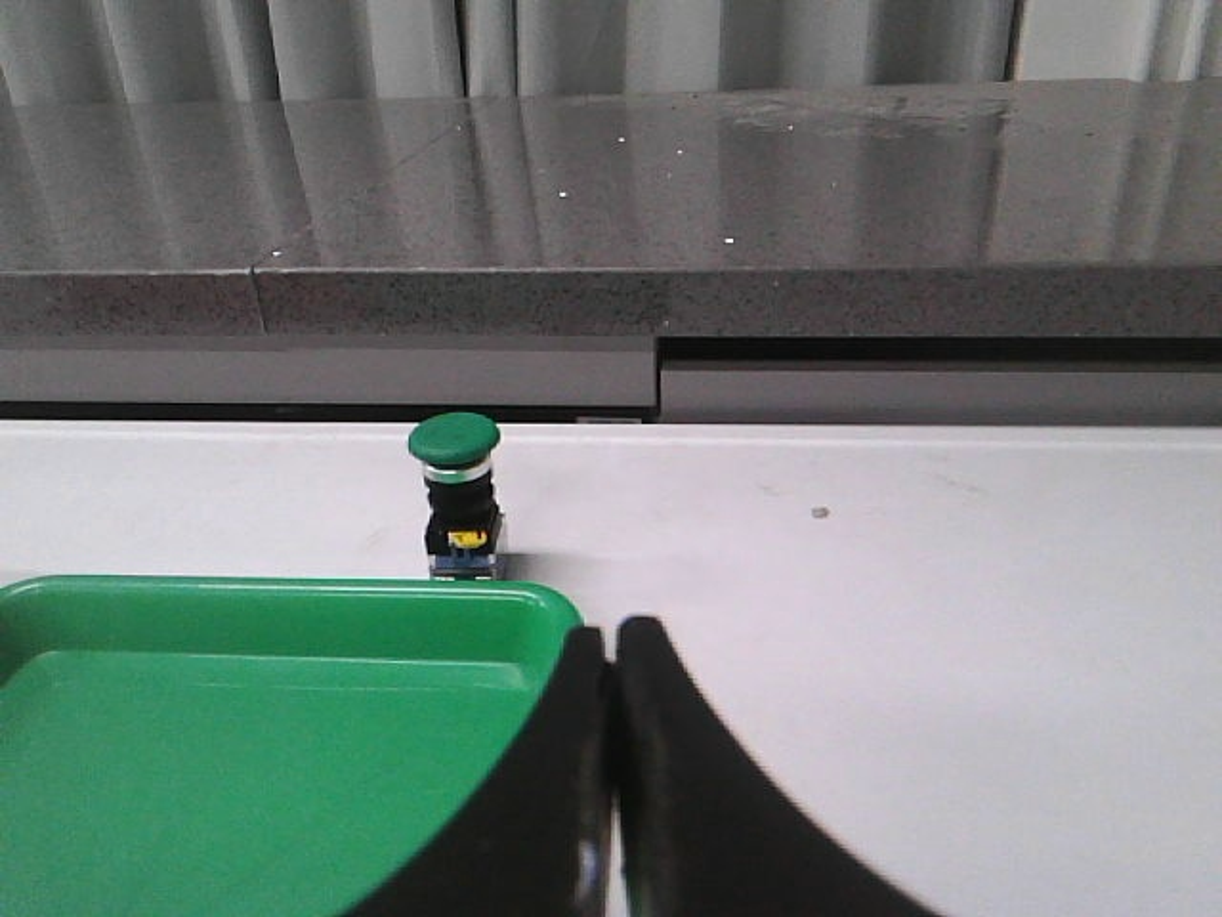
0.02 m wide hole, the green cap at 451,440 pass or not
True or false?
false
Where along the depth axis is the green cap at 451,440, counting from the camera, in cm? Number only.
38.9
